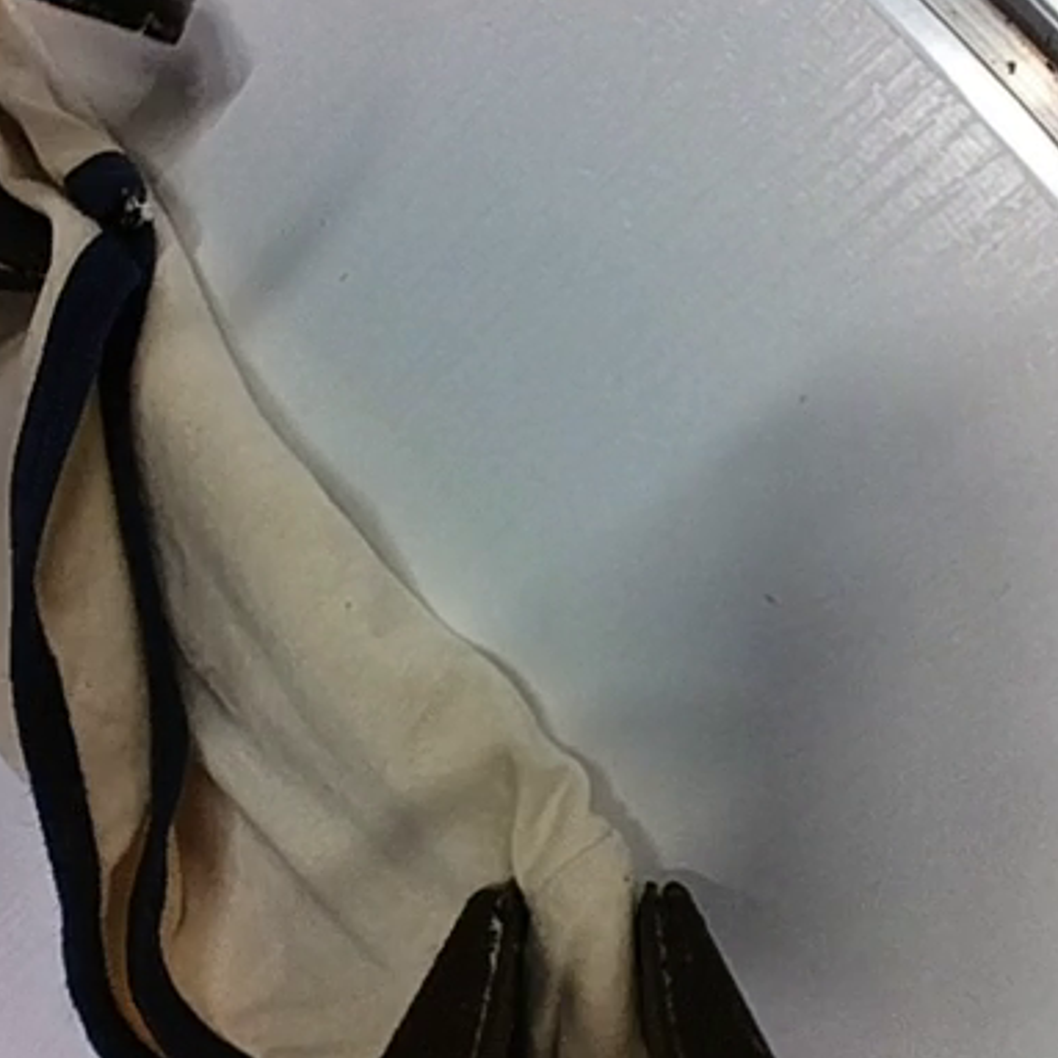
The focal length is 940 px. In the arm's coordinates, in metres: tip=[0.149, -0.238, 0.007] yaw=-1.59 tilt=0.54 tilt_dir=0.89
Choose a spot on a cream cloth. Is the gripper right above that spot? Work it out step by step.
Cream cloth: pixel (374, 777)
Where the gripper would land: (576, 932)
Error right in the picture ≈ -0.020 m
Error up in the picture ≈ 0.018 m
Picture right, in the arm's axes = (cos(yaw), sin(yaw)) = (cos(-1.59), sin(-1.59)) = (-0.019, -1.000)
Picture up, in the arm's axes = (-sin(yaw), cos(yaw)) = (1.000, -0.019)
Move = error right × picture right + error up × picture up = -0.020 × (-0.019, -1.000) + 0.018 × (1.000, -0.019) = (0.018, 0.020) m
Target = tip + move = (0.149, -0.238) + (0.018, 0.020) = (0.167, -0.218) m
Length of the move = √(0.018² + 0.020²) = 0.027 m
Lined up (within 0.02 m)? 0.027 ≥ 0.02, so no
